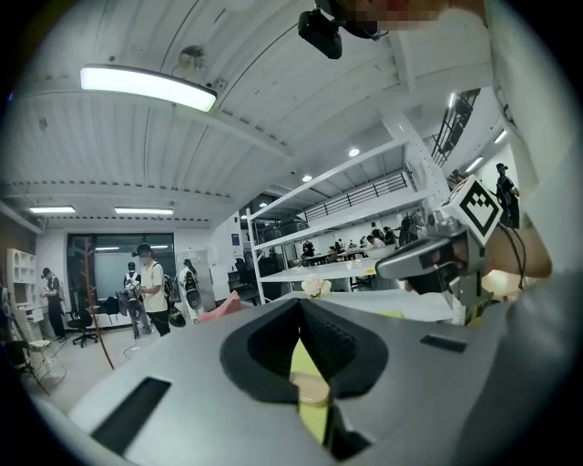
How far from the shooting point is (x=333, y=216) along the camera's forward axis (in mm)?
7873

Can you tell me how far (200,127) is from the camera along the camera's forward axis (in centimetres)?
126.9

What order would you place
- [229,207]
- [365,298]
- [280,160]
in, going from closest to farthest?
[365,298]
[280,160]
[229,207]

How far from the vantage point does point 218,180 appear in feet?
8.071

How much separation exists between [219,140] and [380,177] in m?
2.137

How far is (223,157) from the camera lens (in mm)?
1905

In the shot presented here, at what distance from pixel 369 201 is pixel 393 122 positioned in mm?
6011

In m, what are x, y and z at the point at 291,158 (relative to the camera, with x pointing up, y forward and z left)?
(1.203, 2.085, 0.055)

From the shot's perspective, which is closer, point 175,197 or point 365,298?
point 365,298

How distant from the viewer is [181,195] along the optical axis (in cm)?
235.7

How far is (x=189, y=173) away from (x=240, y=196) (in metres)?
1.281

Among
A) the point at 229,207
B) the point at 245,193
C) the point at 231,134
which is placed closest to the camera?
the point at 231,134

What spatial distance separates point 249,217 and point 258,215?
195 millimetres

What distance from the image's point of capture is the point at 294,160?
6.919 feet

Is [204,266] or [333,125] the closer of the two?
[333,125]

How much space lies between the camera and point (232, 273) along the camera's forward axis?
442.9 centimetres

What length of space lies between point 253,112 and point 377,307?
2.438 metres

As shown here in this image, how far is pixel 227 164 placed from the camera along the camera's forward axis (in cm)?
209.0

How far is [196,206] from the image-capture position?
319.0 cm

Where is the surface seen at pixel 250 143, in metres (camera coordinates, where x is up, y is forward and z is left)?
(1.331, 1.791, 0.646)

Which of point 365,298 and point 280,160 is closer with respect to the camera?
point 365,298

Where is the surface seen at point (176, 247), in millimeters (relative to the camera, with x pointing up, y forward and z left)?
(-451, 3464, 3630)

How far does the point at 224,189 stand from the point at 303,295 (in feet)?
8.950
